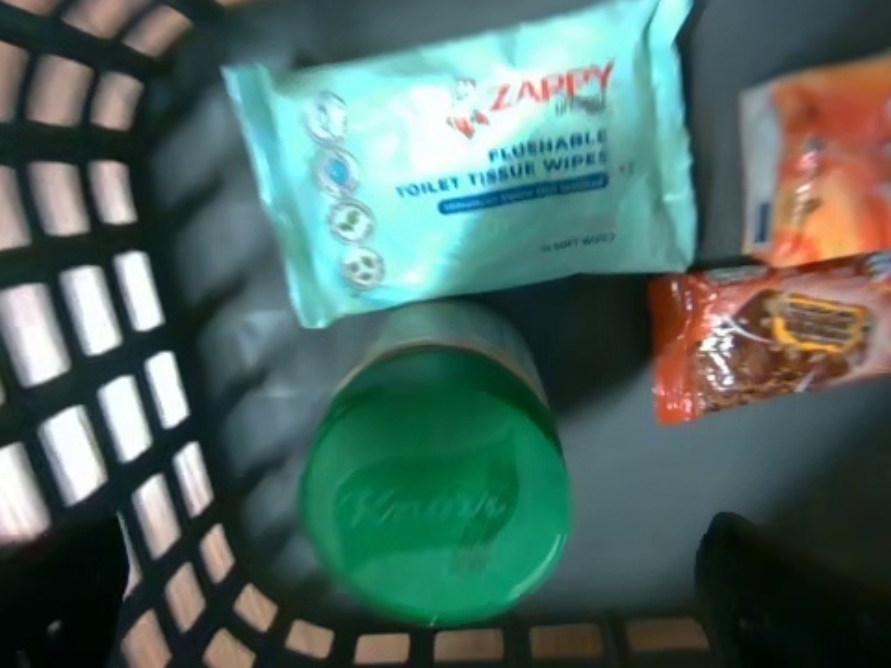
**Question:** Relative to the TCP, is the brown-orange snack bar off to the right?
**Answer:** Yep

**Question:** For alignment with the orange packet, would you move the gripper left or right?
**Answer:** Right

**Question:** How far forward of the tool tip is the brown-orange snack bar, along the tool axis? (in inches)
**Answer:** Approx. 3.9 in

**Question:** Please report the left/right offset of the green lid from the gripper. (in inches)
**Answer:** Right by 0.3 in

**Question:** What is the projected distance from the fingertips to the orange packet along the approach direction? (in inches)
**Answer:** Approx. 3.7 in

